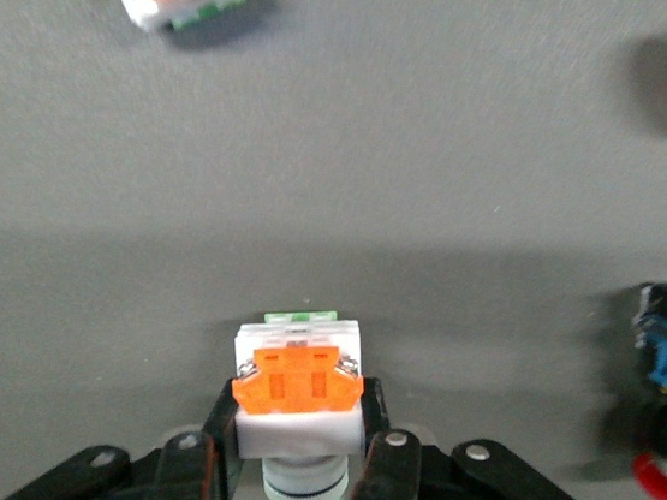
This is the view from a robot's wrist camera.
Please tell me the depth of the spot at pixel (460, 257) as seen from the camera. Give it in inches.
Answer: It's about 6.4in away.
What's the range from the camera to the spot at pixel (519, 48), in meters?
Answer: The depth is 0.148m.
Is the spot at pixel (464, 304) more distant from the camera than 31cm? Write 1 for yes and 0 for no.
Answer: 0
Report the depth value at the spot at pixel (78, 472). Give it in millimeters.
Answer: Its depth is about 104mm.
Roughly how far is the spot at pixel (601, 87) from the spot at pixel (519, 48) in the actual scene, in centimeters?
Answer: Roughly 3.1cm.
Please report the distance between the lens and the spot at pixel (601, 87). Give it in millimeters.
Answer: Its depth is about 152mm.
